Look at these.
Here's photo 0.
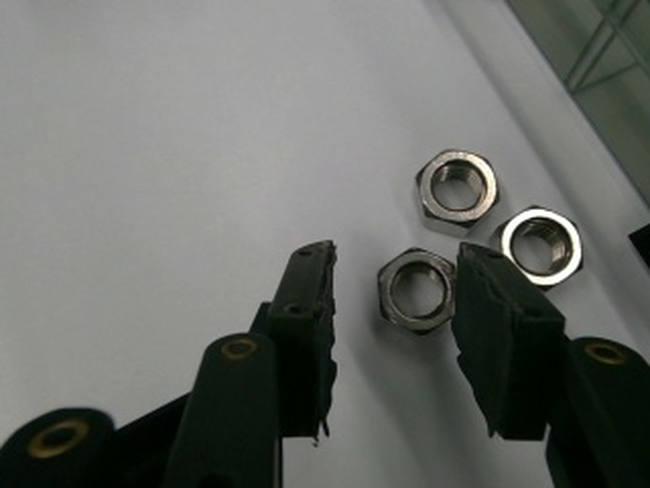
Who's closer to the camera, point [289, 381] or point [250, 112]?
Point [289, 381].

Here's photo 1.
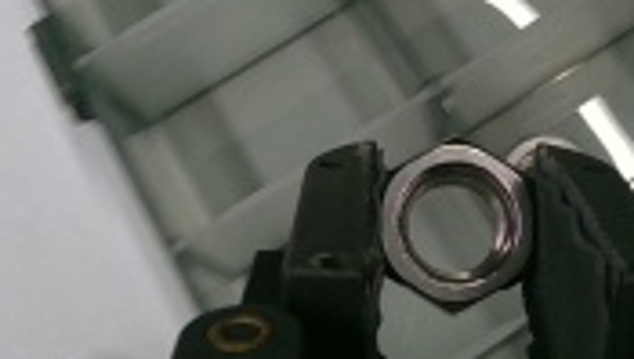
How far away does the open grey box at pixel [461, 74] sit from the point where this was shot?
About 16.3 centimetres.

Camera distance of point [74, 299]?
About 20.8 centimetres.

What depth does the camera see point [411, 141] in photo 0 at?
About 13.2 centimetres.

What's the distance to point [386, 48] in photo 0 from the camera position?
About 14.1 centimetres.

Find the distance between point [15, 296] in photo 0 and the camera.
About 13.9 centimetres.

